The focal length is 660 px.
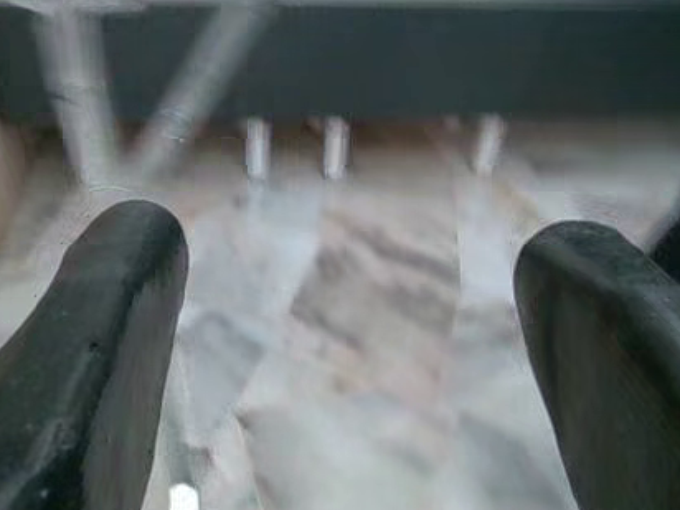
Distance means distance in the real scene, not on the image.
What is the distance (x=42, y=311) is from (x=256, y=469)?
94.3 centimetres

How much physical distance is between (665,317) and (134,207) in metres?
0.076

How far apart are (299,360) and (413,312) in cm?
24.4

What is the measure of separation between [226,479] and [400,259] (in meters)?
0.588

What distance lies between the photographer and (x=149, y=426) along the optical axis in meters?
0.076

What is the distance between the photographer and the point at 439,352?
116.6 cm

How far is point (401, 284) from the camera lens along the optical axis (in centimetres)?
129.7

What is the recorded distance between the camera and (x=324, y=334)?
1.178m

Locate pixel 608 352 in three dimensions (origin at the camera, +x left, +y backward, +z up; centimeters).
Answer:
(-3.0, -7.6, -1.1)

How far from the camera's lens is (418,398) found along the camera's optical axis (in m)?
1.086

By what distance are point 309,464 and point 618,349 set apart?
95.0 centimetres

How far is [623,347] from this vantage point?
0.240 ft

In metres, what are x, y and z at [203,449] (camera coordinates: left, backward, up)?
(0.202, -0.975, -0.287)

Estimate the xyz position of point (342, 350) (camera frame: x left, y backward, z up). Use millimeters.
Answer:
(-2, -1151, -164)

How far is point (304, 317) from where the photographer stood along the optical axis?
3.961ft

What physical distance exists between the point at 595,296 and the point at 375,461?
0.957 metres

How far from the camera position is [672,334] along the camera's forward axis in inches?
2.78

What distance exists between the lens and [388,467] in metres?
0.983
